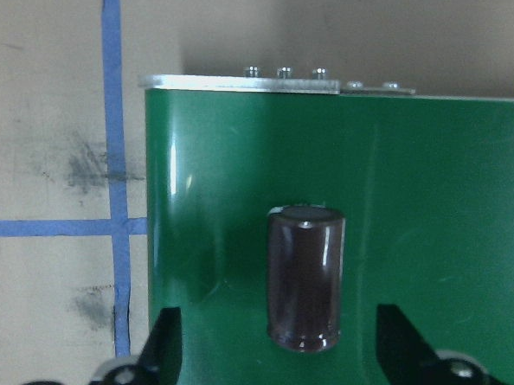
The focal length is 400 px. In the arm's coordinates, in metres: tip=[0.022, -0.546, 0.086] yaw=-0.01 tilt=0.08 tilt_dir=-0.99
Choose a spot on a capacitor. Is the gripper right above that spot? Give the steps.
Capacitor: pixel (305, 279)
Where the gripper would land: (273, 308)
Gap right in the image: about 0.012 m
Gap up in the image: about 0.015 m
Image right, in the arm's axes = (cos(yaw), sin(yaw)) = (cos(-0.01), sin(-0.01)) = (1.000, -0.010)
Image up, in the arm's axes = (-sin(yaw), cos(yaw)) = (0.010, 1.000)
Move = gap right * image right + gap up * image up = 0.012 * (1.000, -0.010) + 0.015 * (0.010, 1.000) = (0.012, 0.015) m
Target = tip + move = (0.022, -0.546) + (0.012, 0.015) = (0.034, -0.531) m
Distance to move = sqrt(0.012^2 + 0.015^2) = 0.019 m
Lined up (within 0.02 m)? 0.019 < 0.02, so yes
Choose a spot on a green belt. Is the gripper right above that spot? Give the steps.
Green belt: pixel (433, 195)
Where the gripper would land: (273, 308)
Gap right in the image: about 0.072 m
Gap up in the image: about 0.046 m
Image right, in the arm's axes = (cos(yaw), sin(yaw)) = (cos(-0.01), sin(-0.01)) = (1.000, -0.010)
Image up, in the arm's axes = (-sin(yaw), cos(yaw)) = (0.010, 1.000)
Move = gap right * image right + gap up * image up = 0.072 * (1.000, -0.010) + 0.046 * (0.010, 1.000) = (0.072, 0.045) m
Target = tip + move = (0.022, -0.546) + (0.072, 0.045) = (0.094, -0.501) m
Distance to move = sqrt(0.072^2 + 0.045^2) = 0.085 m
Lined up (within 0.02 m)? 0.085 >= 0.02, so no
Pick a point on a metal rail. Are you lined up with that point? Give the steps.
Metal rail: pixel (251, 81)
Where the gripper would land: (273, 308)
Gap right in the image: about -0.009 m
Gap up in the image: about 0.095 m
Image right, in the arm's axes = (cos(yaw), sin(yaw)) = (cos(-0.01), sin(-0.01)) = (1.000, -0.010)
Image up, in the arm's axes = (-sin(yaw), cos(yaw)) = (0.010, 1.000)
Move = gap right * image right + gap up * image up = -0.009 * (1.000, -0.010) + 0.095 * (0.010, 1.000) = (-0.008, 0.095) m
Target = tip + move = (0.022, -0.546) + (-0.008, 0.095) = (0.014, -0.451) m
Distance to move = sqrt((-0.008)^2 + 0.095^2) = 0.095 m
Lined up (within 0.02 m)? 0.095 >= 0.02, so no
